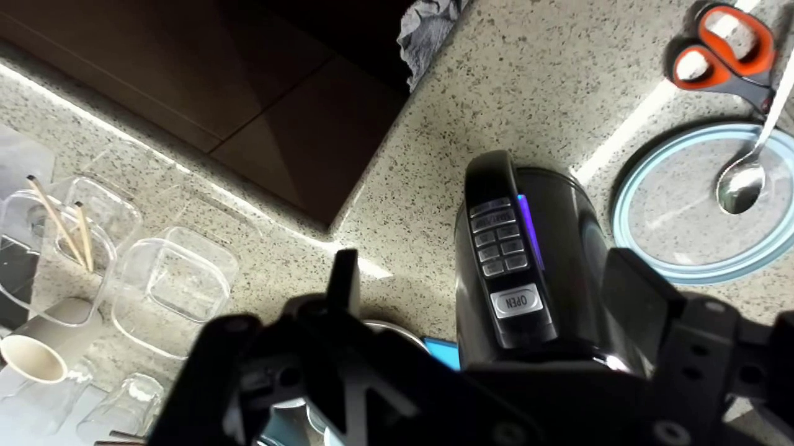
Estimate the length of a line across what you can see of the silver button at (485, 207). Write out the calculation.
Physical size ≈ 2.7 cm
Opposite edges: (470, 212), (509, 200)
Size in the image = √((509 - 470)² + (212 - 200)²) = 41 px
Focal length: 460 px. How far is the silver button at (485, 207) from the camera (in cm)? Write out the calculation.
Distance from the camera = focal length · physical size / size in the image = 460 · 2.7 / 41 = 30.3 cm
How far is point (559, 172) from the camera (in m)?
0.481
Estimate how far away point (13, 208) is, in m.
0.609
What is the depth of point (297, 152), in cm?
72.4
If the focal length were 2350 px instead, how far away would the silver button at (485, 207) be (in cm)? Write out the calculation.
Distance from the camera = focal length · physical size / size in the image = 2350 · 2.7 / 41 = 154.8 cm
